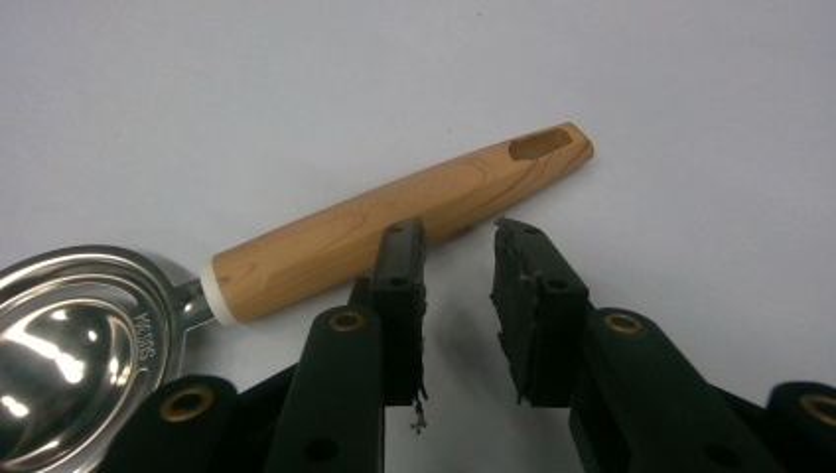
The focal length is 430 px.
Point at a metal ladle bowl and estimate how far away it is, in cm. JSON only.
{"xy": [97, 316], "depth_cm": 11.9}
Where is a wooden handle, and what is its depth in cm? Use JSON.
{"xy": [314, 251], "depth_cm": 11.4}
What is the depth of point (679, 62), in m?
0.17
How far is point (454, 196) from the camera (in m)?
0.12
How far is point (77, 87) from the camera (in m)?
0.18
